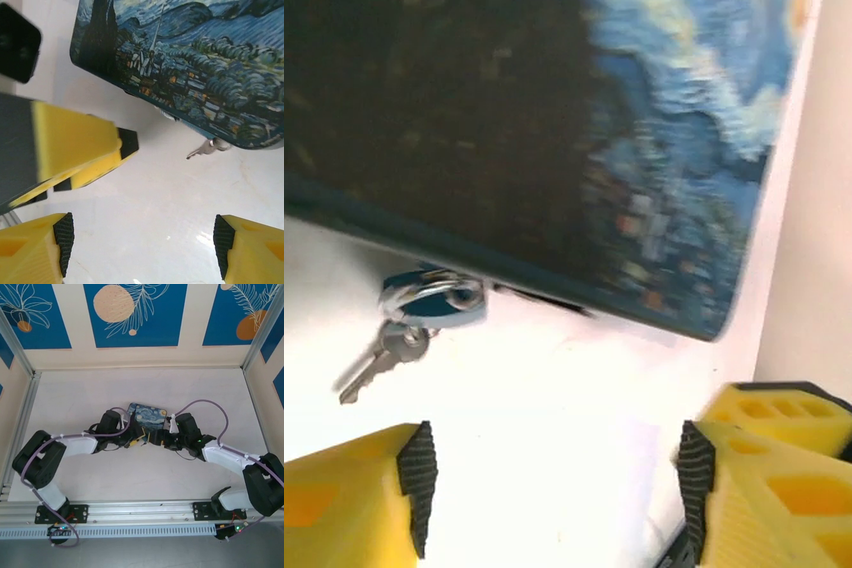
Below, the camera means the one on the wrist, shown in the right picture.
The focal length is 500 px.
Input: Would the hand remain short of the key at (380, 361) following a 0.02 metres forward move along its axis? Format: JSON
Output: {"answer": true}
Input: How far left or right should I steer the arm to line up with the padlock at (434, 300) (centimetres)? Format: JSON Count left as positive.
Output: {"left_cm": 3.4}
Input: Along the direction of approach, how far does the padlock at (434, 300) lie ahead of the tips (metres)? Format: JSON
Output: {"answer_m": 0.053}
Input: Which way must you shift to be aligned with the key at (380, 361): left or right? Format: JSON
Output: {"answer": "left"}
